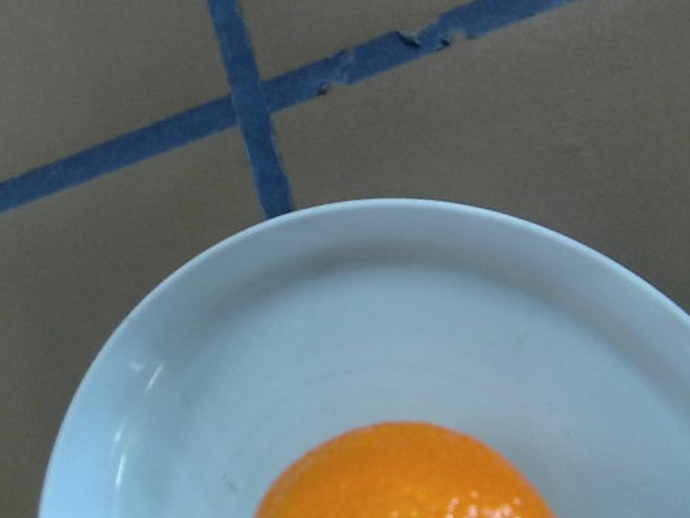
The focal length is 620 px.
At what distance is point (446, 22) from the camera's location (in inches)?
6.58

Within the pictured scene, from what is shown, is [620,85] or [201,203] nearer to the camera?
[620,85]

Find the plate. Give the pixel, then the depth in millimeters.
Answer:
(362, 302), 166 millimeters

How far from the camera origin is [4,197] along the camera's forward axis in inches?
7.99

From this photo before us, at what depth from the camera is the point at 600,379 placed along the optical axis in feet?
0.492

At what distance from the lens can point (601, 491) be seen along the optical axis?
150 mm

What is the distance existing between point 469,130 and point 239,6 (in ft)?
0.259

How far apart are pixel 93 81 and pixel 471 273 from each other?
0.132m

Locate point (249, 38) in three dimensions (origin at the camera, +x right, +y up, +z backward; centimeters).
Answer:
(-2.8, 6.5, -18.3)

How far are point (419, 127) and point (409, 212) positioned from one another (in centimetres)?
3.1

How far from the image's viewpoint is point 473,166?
16.3 centimetres

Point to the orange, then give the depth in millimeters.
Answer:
(411, 497), 125 millimeters

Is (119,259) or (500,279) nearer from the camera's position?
(500,279)

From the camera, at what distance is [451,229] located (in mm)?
150

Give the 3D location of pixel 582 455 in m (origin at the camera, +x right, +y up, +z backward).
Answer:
(0.057, -0.047, -0.152)

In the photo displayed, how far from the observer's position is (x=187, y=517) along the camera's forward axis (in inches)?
7.02

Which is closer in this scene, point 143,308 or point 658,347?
point 658,347

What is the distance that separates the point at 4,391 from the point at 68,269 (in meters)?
0.045

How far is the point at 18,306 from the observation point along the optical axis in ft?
0.656
